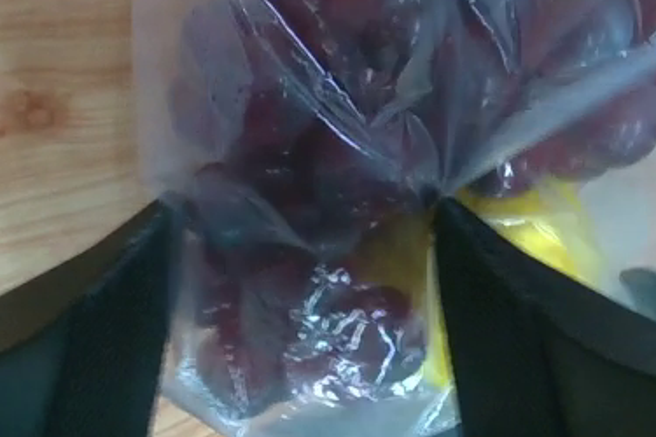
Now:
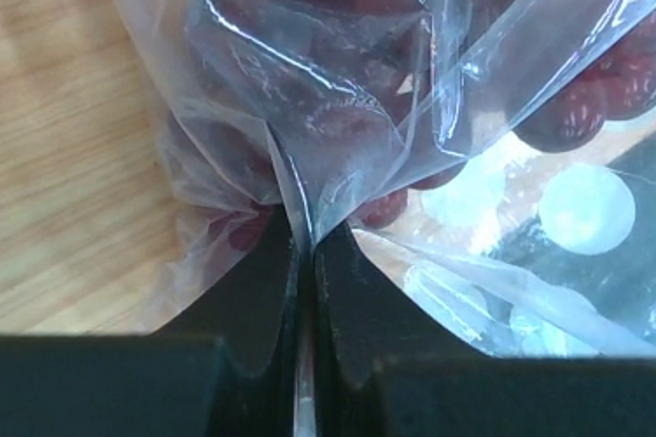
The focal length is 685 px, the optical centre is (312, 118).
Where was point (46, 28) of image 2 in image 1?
hidden
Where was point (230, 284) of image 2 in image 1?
on the gripper
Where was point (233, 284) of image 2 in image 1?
on the gripper
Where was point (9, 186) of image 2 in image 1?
hidden
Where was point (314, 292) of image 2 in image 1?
on the gripper
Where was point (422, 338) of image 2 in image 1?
on the gripper
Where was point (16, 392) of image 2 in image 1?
on the gripper
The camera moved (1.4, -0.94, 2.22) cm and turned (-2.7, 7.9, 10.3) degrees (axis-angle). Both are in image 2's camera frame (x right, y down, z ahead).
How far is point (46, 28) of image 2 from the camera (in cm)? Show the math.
In image 1: hidden, so can't triangulate
Depth by eye ≈ 14.1 cm
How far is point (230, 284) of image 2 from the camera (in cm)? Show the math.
In image 1: it moves with the camera, so can't triangulate
Depth by eye ≈ 9.4 cm
